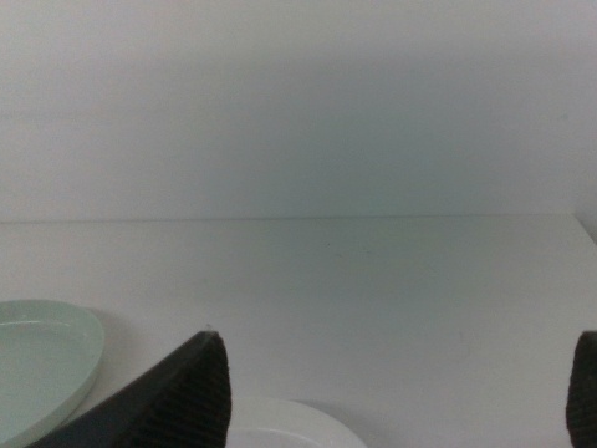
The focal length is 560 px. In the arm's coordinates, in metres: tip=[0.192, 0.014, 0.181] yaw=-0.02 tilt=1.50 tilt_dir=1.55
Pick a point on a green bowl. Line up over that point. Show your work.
Green bowl: pixel (27, 361)
Where the gripper would land: below the image
Gap right in the image ≈ -0.261 m
Gap up in the image ≈ 0.246 m
Image right, in the arm's axes = (cos(yaw), sin(yaw)) = (cos(-0.02), sin(-0.02)) = (1.000, -0.020)
Image up, in the arm's axes = (-sin(yaw), cos(yaw)) = (0.020, 1.000)
Move = gap right × image right + gap up × image up = -0.261 × (1.000, -0.020) + 0.246 × (0.020, 1.000) = (-0.256, 0.251) m
New position = tip + move = (0.192, 0.014) + (-0.256, 0.251) = (-0.064, 0.265) m
Distance to move = √((-0.256)² + 0.251²) = 0.359 m
Already lined up (within 0.02 m)? 0.359 ≥ 0.02, so no
